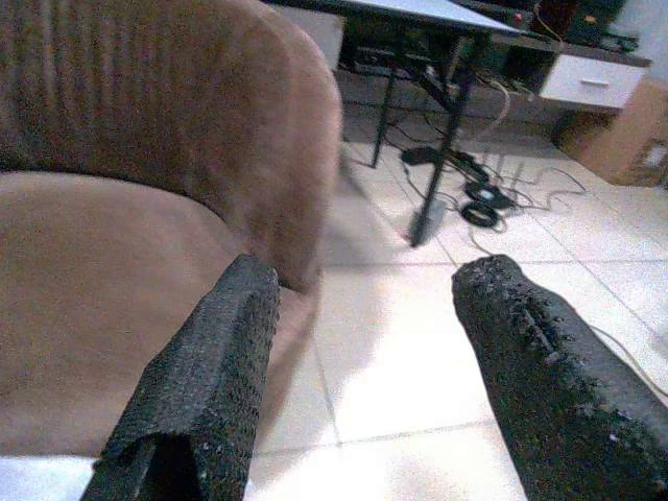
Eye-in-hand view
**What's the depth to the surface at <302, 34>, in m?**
Around 0.723 m.

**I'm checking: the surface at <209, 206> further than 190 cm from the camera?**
No.

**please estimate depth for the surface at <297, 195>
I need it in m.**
Around 0.588 m.

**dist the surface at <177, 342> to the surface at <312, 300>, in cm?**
Around 64.0 cm.

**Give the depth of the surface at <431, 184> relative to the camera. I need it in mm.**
Around 1331 mm.

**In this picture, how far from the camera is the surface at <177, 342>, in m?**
Around 0.067 m.

